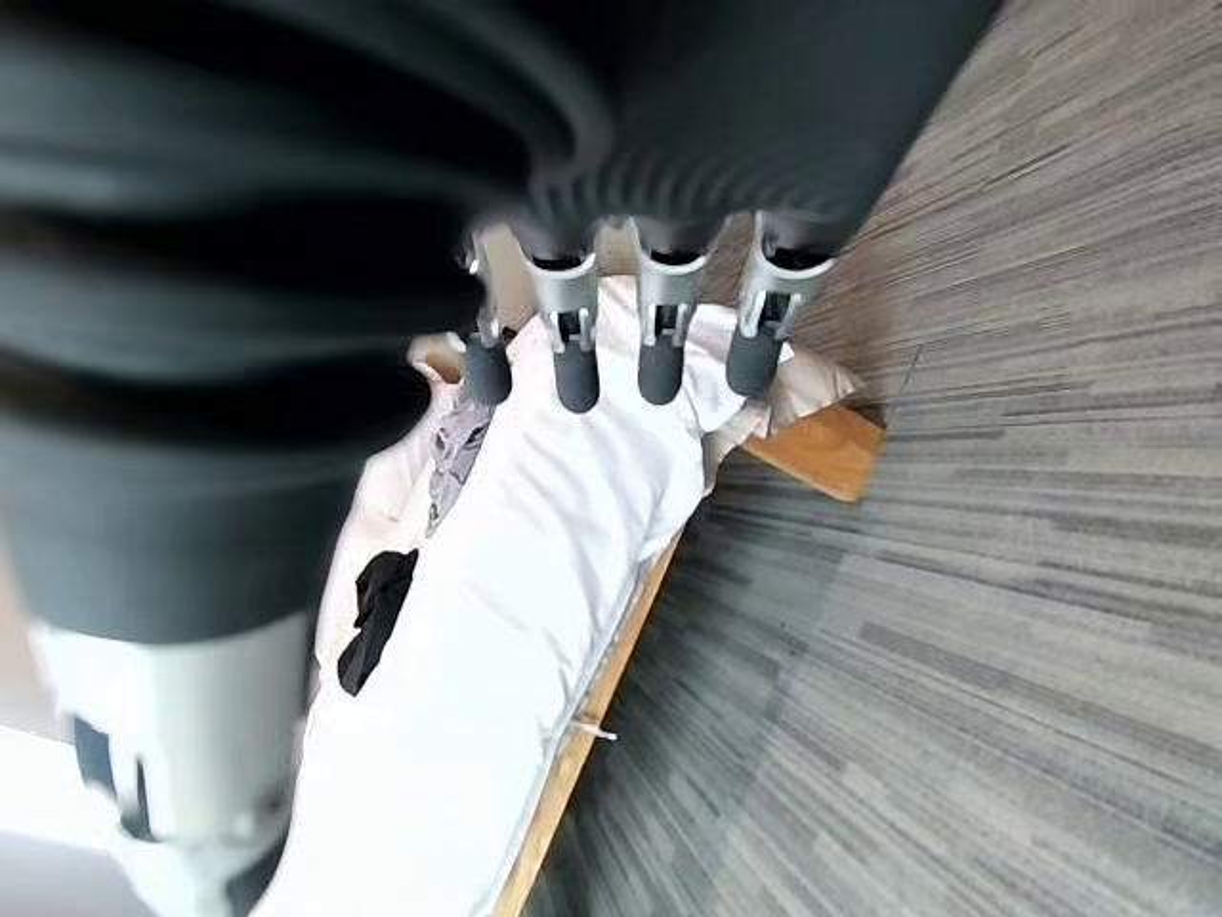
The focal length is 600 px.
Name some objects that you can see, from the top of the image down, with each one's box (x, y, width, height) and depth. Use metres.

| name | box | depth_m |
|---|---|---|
| white bed sheet | [256, 279, 512, 638] | 0.788 |
| gray patterned cloth | [426, 390, 69, 147] | 1.001 |
| wooden bed frame | [493, 405, 391, 512] | 0.936 |
| black cloth | [338, 550, 80, 147] | 1.022 |

